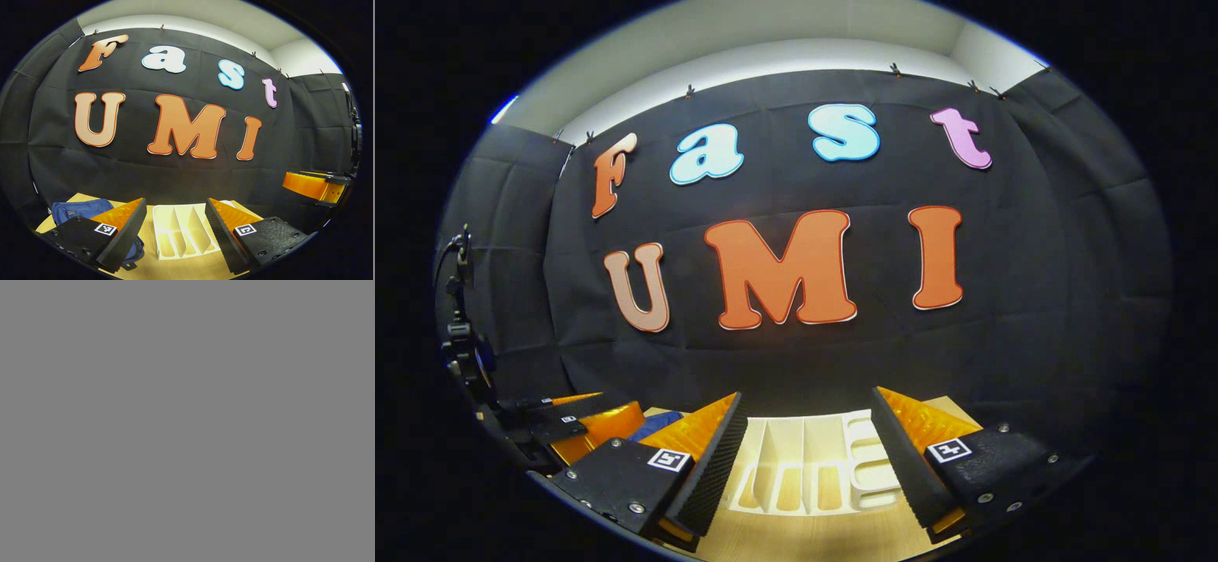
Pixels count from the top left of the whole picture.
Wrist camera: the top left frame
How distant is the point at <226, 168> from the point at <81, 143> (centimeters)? 87.7 centimetres
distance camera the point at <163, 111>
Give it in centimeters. 56.8 centimetres
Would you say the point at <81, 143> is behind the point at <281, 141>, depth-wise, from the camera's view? no
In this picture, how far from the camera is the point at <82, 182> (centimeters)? 50.8 centimetres
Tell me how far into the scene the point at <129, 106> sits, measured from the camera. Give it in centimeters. 52.9 centimetres
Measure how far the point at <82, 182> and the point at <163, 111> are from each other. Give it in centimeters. 67.8 centimetres
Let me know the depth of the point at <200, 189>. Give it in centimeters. 72.7 centimetres
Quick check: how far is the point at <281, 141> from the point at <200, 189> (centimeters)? 65.9 centimetres
